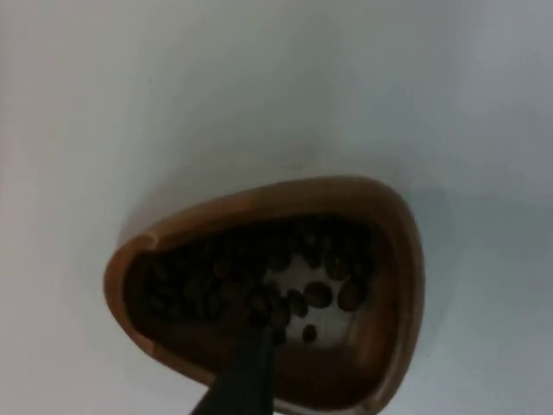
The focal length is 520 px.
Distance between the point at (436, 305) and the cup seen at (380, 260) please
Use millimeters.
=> 29 mm
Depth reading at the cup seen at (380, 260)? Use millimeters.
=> 164 mm
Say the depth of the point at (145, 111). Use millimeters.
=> 172 mm
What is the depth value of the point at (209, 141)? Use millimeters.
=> 172 mm
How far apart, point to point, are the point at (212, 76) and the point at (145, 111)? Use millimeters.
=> 25 mm
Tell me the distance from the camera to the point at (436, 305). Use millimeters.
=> 177 mm
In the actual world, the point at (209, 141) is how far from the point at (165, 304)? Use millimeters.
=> 55 mm
